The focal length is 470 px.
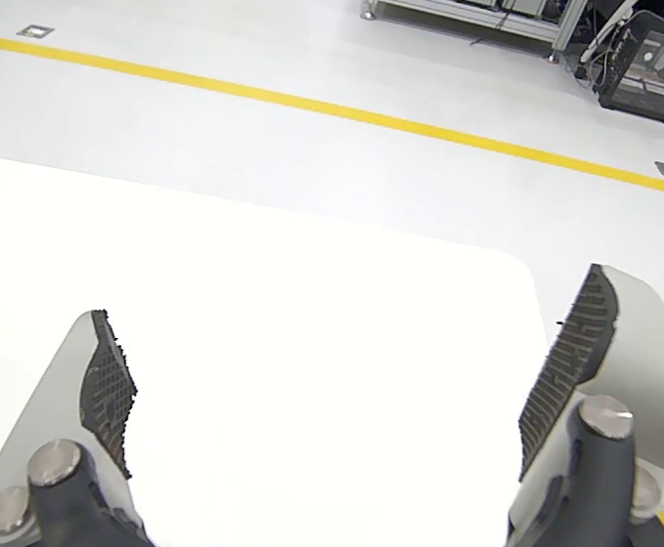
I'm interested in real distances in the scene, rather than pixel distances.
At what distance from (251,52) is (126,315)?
206.5 centimetres

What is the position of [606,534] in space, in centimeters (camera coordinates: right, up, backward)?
(4.1, -3.9, -6.5)

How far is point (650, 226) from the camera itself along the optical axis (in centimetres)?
163.9

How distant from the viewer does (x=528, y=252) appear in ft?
4.80

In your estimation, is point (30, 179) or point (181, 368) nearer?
point (181, 368)

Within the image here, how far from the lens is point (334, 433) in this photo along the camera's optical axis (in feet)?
1.09

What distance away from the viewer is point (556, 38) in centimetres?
243.1

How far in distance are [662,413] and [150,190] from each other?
0.48 m

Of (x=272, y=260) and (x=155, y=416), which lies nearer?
(x=155, y=416)

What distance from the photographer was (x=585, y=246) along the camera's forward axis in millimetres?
1514

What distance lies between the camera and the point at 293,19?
246.0 centimetres

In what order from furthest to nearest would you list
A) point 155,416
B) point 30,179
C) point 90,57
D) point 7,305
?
point 90,57 > point 30,179 > point 7,305 > point 155,416

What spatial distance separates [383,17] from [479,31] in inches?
22.33

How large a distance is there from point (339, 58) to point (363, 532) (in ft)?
7.43

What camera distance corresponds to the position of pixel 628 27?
212.2cm

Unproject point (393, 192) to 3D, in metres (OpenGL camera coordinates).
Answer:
(0.195, 0.267, -1.584)

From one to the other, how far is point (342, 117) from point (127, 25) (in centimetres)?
115.7

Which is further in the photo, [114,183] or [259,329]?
[114,183]

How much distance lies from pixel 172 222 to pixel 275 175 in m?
1.16

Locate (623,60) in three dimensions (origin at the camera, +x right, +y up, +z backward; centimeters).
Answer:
(138.3, 102.5, -213.7)

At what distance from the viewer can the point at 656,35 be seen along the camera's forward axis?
2.03 meters

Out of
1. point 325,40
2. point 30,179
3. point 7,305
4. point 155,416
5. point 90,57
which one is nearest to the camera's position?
point 155,416

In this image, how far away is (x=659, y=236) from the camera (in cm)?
160.0
